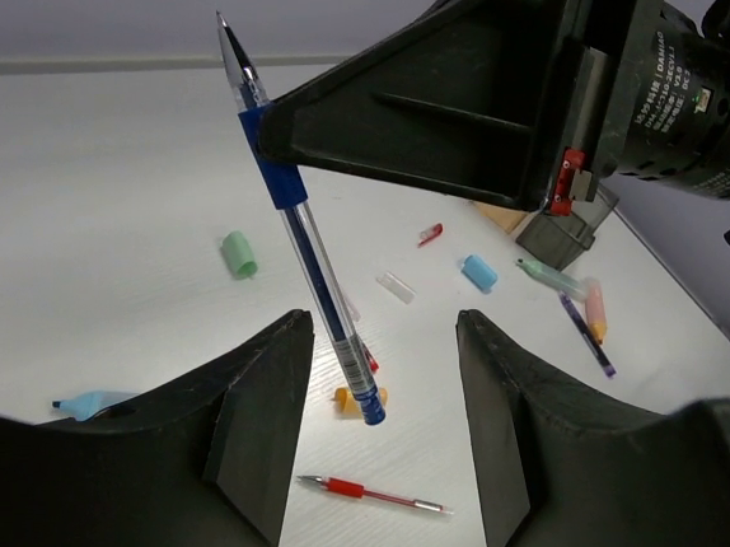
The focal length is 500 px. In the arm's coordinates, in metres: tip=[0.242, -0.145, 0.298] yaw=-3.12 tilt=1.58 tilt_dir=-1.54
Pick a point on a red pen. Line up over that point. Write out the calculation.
Red pen: at (332, 485)
Where the gripper would land: (363, 348)
Gap right in the image: about 0.059 m (as if seen from straight overhead; perspective puts the point's pixel left of the landing spot)
Gap up in the image: about 0.032 m (as if seen from straight overhead; perspective puts the point's pixel below the landing spot)
Image right, in the arm's axes = (cos(yaw), sin(yaw)) = (cos(-3.12), sin(-3.12)) = (-1.000, -0.022)
Image up, in the arm's axes = (-sin(yaw), cos(yaw)) = (0.022, -1.000)
Move = gap right * image right + gap up * image up = 0.059 * (-1.000, -0.022) + 0.032 * (0.022, -1.000) = (-0.058, -0.033) m
Goal = tip + move = (0.242, -0.145) + (-0.058, -0.033) = (0.184, -0.178) m
Distance to move = sqrt((-0.058)^2 + (-0.033)^2) = 0.067 m
Lined up before moving (within 0.02 m)? 0.067 >= 0.02, so no
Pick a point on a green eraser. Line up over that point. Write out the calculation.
Green eraser: at (237, 251)
Where the gripper would land: (363, 348)
Gap right in the image: about -0.056 m
Gap up in the image: about 0.224 m
Image right, in the arm's axes = (cos(yaw), sin(yaw)) = (cos(-3.12), sin(-3.12)) = (-1.000, -0.022)
Image up, in the arm's axes = (-sin(yaw), cos(yaw)) = (0.022, -1.000)
Move = gap right * image right + gap up * image up = -0.056 * (-1.000, -0.022) + 0.224 * (0.022, -1.000) = (0.061, -0.223) m
Goal = tip + move = (0.242, -0.145) + (0.061, -0.223) = (0.303, -0.368) m
Distance to move = sqrt(0.061^2 + (-0.223)^2) = 0.231 m
Lined up before moving (within 0.02 m)? 0.231 >= 0.02, so no
